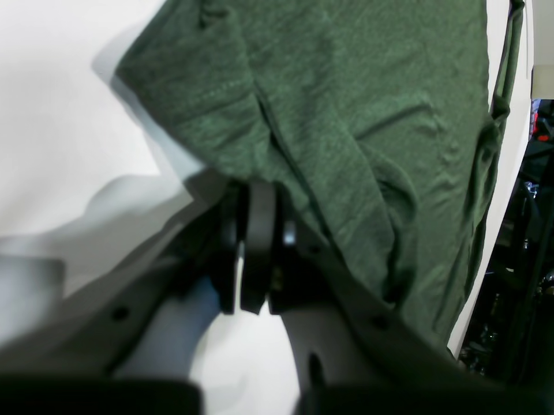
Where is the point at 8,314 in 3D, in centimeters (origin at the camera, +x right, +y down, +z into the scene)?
(-7.7, 3.1, 8.3)

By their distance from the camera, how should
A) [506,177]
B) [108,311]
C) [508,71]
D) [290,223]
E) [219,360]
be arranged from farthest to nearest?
1. [506,177]
2. [508,71]
3. [219,360]
4. [290,223]
5. [108,311]

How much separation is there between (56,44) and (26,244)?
55 millimetres

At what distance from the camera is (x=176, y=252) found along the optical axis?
3.22 inches

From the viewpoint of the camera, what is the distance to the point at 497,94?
44.0 cm

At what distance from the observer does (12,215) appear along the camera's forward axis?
0.256ft

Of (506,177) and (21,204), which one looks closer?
(21,204)

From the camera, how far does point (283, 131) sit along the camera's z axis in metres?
0.138

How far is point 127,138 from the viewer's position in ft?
0.321

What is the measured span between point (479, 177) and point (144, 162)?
430 millimetres

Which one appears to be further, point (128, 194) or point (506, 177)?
point (506, 177)

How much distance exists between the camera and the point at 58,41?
0.260 feet

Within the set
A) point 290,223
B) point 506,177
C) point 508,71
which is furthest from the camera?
point 506,177

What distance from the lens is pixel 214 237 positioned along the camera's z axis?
0.092 m

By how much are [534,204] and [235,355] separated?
3.115ft

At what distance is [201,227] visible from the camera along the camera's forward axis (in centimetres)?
9.4

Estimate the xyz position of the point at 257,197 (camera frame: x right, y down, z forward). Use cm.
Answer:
(-0.6, -0.3, 9.8)

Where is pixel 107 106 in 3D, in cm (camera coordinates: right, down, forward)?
(-5.2, -3.1, 9.2)

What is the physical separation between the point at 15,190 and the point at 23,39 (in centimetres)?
3.8

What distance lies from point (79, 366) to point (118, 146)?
69mm

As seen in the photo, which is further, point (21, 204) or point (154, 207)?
point (154, 207)

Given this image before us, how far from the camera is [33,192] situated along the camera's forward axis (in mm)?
81
